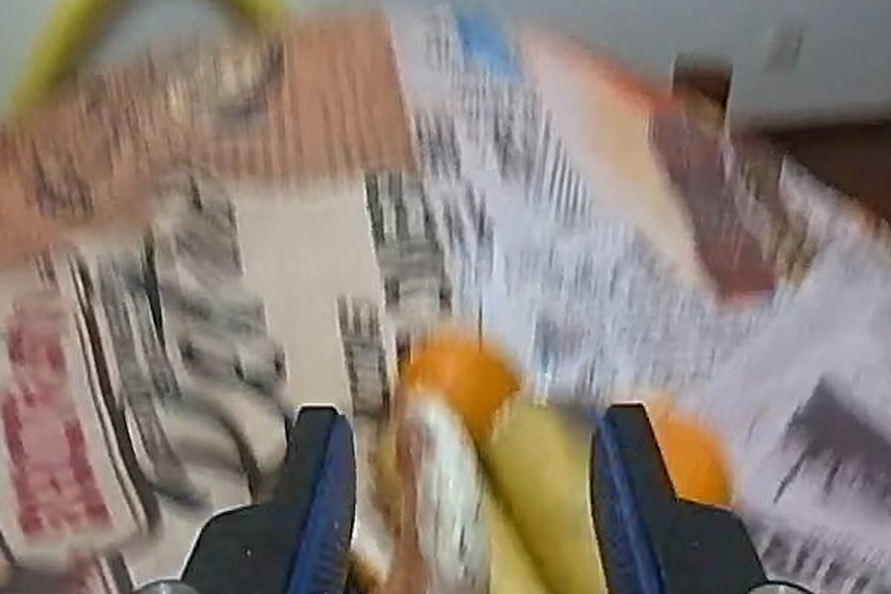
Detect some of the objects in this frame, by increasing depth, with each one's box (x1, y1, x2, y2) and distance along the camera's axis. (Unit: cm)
- orange fruit: [643, 396, 733, 507], 33.5 cm
- orange fruit: [397, 327, 522, 445], 37.1 cm

